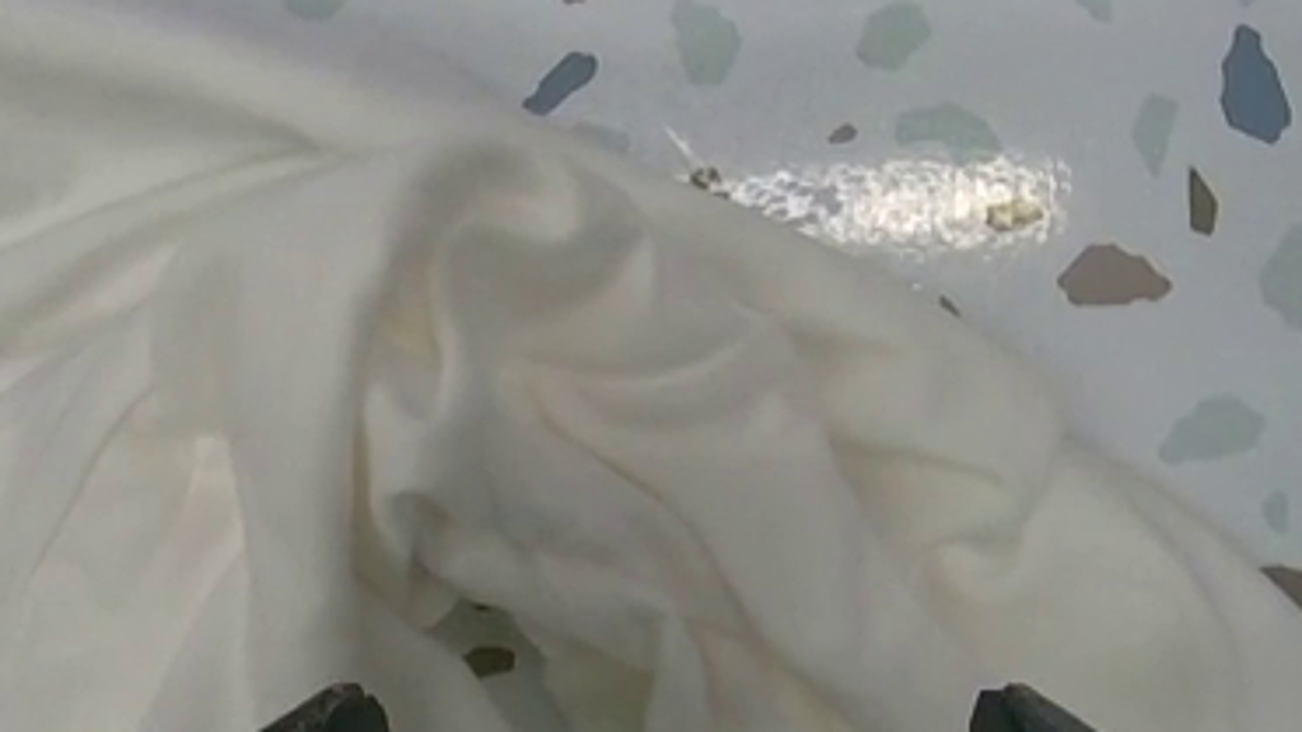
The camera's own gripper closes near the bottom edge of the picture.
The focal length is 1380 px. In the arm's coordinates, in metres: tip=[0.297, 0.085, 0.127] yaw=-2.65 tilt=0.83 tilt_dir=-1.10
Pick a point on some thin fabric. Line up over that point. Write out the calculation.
Thin fabric: pixel (57, 373)
Going straight down, the gripper lands at: (674, 663)
Gap right in the picture ~ -0.087 m
Gap up in the picture ~ 0.041 m
Picture right, in the arm's axes = (cos(yaw), sin(yaw)) = (cos(-2.65), sin(-2.65)) = (-0.882, -0.472)
Picture up, in the arm's axes = (-sin(yaw), cos(yaw)) = (0.472, -0.882)
Move = gap right * picture right + gap up * picture up = -0.087 * (-0.882, -0.472) + 0.041 * (0.472, -0.882) = (0.096, 0.005) m
New position = tip + move = (0.297, 0.085) + (0.096, 0.005) = (0.393, 0.090) m
Length of the move = sqrt(0.096**2 + 0.005**2) = 0.096 m
Lined up to begin with (within 0.02 m)? 0.096 >= 0.02, so no
